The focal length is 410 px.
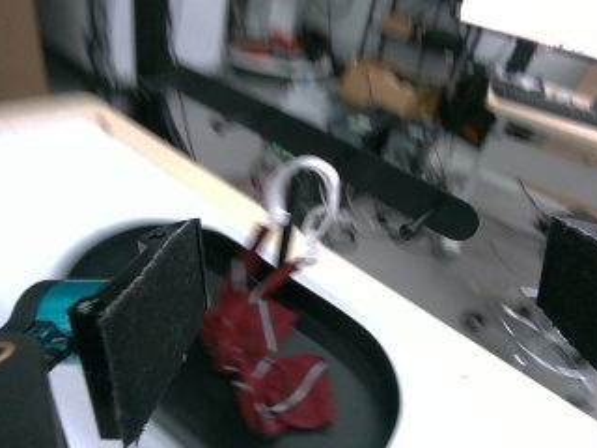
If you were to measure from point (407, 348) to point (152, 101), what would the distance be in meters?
1.249

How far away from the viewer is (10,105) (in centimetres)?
172.8

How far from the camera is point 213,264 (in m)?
0.412

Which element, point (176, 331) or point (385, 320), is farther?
point (385, 320)

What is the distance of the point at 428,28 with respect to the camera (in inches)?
105.81

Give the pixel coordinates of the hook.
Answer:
(303, 200)

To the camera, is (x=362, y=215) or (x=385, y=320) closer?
(x=385, y=320)

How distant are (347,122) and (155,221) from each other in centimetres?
125.8

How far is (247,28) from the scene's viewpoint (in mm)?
2878

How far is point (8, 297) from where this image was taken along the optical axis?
0.343 metres

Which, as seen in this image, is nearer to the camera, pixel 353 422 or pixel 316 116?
pixel 353 422

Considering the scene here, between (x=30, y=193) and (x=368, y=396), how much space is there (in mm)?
401

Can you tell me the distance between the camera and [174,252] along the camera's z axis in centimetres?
8.7

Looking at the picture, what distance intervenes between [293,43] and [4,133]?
255.8cm

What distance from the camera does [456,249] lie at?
1.598 metres

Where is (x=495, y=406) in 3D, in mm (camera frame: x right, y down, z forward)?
(173, 160, 343)

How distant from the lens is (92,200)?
0.460 meters

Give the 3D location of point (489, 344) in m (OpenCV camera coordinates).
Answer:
(0.619, 0.390, 1.265)
